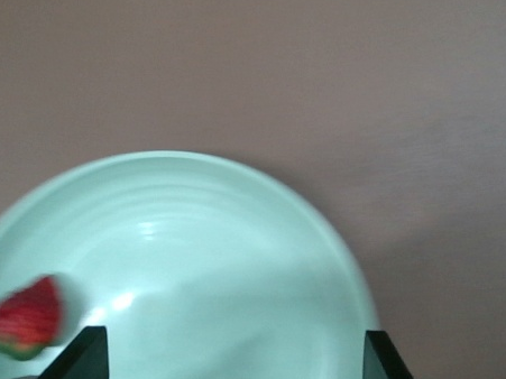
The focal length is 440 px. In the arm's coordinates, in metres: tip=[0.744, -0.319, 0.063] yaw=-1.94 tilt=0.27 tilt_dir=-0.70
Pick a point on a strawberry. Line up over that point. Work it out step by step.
Strawberry: pixel (27, 319)
Spot straight below the gripper: (234, 330)
Offset right in the image ≈ -0.092 m
Offset up in the image ≈ 0.011 m
Image right, in the arm's axes = (cos(yaw), sin(yaw)) = (cos(-1.94), sin(-1.94)) = (-0.361, -0.933)
Image up, in the arm's axes = (-sin(yaw), cos(yaw)) = (0.933, -0.361)
Move = offset right · image right + offset up · image up = -0.092 · (-0.361, -0.933) + 0.011 · (0.933, -0.361) = (0.043, 0.082) m
New position = tip + move = (0.744, -0.319) + (0.043, 0.082) = (0.787, -0.237) m
Distance to move = √(0.043² + 0.082²) = 0.093 m
Lined up already (within 0.02 m)? 0.093 ≥ 0.02, so no
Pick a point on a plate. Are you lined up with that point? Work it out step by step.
Plate: pixel (223, 288)
Spot straight below the gripper: (234, 330)
Offset right in the image ≈ -0.005 m
Offset up in the image ≈ 0.021 m
Image right, in the arm's axes = (cos(yaw), sin(yaw)) = (cos(-1.94), sin(-1.94)) = (-0.361, -0.933)
Image up, in the arm's axes = (-sin(yaw), cos(yaw)) = (0.933, -0.361)
Move = offset right · image right + offset up · image up = -0.005 · (-0.361, -0.933) + 0.021 · (0.933, -0.361) = (0.021, -0.003) m
New position = tip + move = (0.744, -0.319) + (0.021, -0.003) = (0.765, -0.322) m
Distance to move = √(0.021² + (-0.003)²) = 0.021 m
Lined up (within 0.02 m)? 0.021 ≥ 0.02, so no
